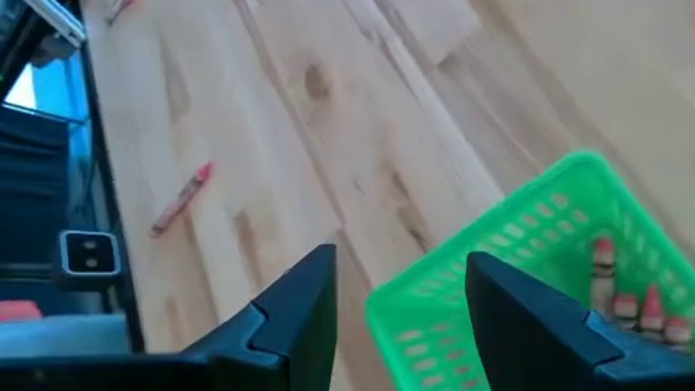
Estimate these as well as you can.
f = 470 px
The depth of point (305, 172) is 32.2 centimetres.
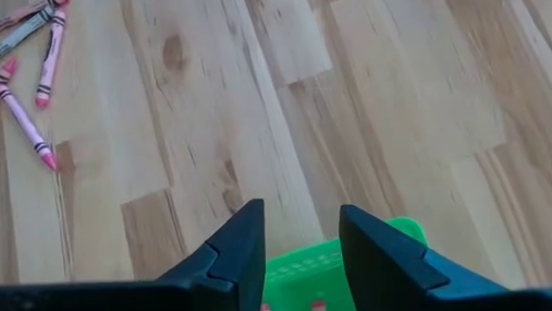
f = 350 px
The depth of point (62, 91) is 28.5 centimetres.
